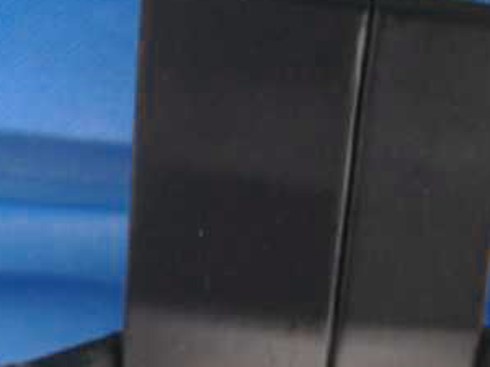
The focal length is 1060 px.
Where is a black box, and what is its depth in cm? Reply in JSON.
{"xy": [252, 64], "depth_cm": 13.1}
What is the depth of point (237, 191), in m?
0.138
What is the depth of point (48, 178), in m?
0.240
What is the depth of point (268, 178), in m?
0.137
